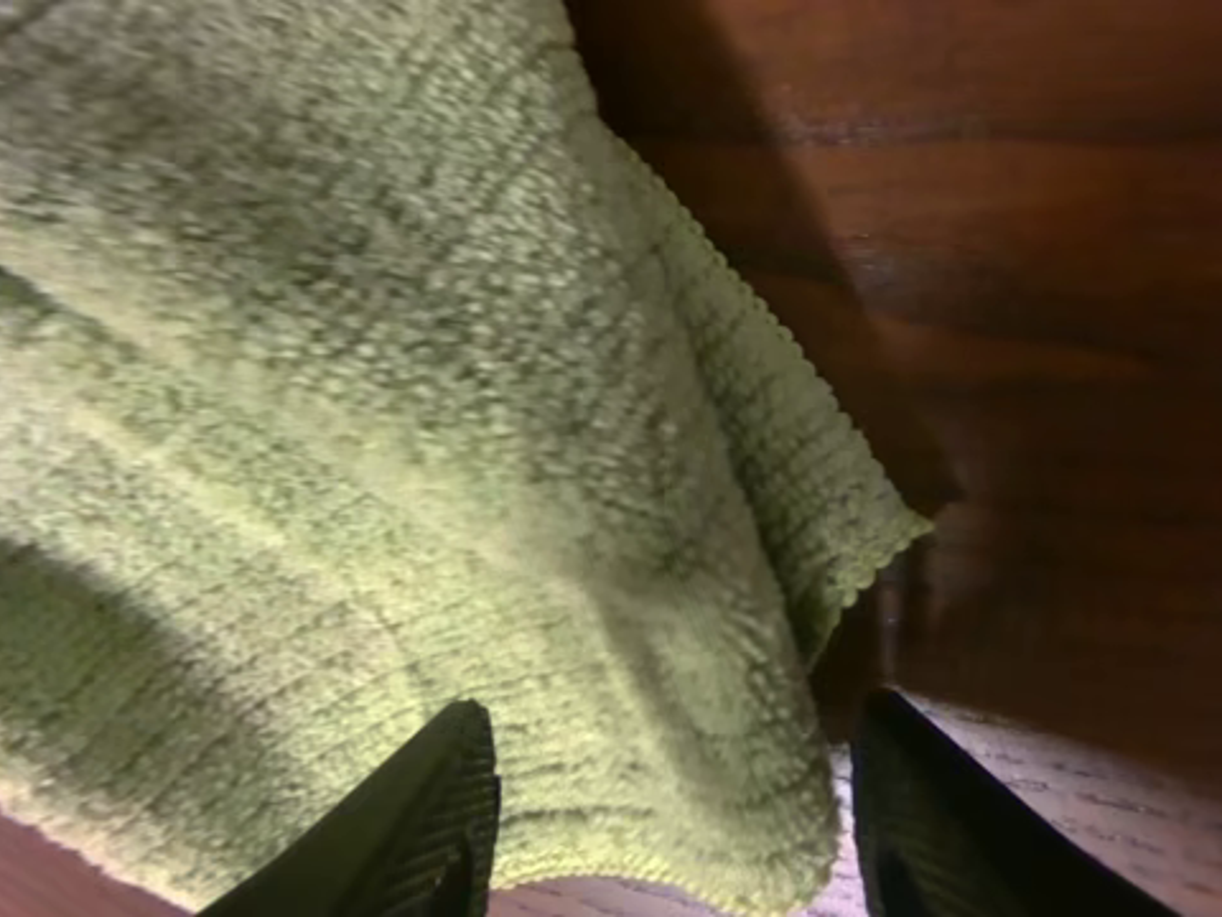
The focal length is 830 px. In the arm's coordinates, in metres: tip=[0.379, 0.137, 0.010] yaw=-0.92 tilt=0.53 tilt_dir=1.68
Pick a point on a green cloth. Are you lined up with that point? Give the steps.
Green cloth: at (350, 431)
Where the gripper would land: (668, 745)
Gap right in the picture ≈ -0.025 m
Gap up in the picture ≈ 0.039 m
Picture right, in the arm's axes = (cos(yaw), sin(yaw)) = (cos(-0.92), sin(-0.92)) = (0.606, -0.796)
Picture up, in the arm's axes = (-sin(yaw), cos(yaw)) = (0.796, 0.606)
Move = gap right · picture right + gap up · picture up = -0.025 · (0.606, -0.796) + 0.039 · (0.796, 0.606) = (0.016, 0.044) m
Target = tip + move = (0.379, 0.137) + (0.016, 0.044) = (0.395, 0.181) m
Distance to move = √(0.016² + 0.044²) = 0.047 m
Lined up (within 0.02 m)? 0.047 ≥ 0.02, so no
